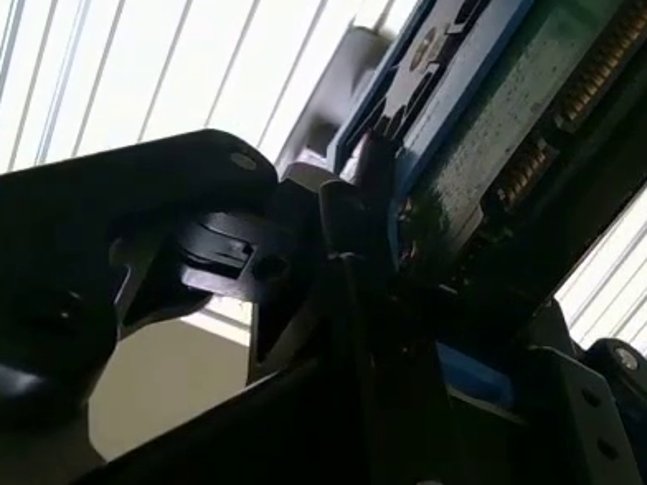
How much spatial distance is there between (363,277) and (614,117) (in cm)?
4.4

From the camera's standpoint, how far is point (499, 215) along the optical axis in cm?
10.2

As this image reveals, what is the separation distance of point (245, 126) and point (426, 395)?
1.370ft

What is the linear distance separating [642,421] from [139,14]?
426mm

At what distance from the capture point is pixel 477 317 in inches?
4.29

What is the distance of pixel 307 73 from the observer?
1.488ft

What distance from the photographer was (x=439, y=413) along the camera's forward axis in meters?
0.079

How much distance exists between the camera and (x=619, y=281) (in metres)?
0.508

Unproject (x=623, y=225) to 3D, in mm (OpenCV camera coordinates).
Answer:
(230, -13, 480)

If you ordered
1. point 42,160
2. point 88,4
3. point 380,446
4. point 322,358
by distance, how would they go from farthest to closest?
point 42,160
point 88,4
point 322,358
point 380,446

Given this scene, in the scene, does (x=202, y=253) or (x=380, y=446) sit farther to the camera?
(x=202, y=253)

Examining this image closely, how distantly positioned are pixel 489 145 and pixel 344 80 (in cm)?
35.5

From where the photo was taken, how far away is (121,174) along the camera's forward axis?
0.320 feet

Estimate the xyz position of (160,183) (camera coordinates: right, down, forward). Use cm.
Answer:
(-2.4, -0.9, 9.9)

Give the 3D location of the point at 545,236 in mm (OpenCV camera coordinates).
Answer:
(35, -1, 101)

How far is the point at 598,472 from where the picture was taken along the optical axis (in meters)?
0.080

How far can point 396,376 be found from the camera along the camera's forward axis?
8.2 cm

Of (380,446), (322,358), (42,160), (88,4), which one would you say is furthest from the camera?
(42,160)

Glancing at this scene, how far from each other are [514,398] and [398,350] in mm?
30

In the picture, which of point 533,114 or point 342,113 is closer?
point 533,114

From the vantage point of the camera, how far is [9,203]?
0.084 metres

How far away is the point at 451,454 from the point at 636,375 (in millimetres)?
55
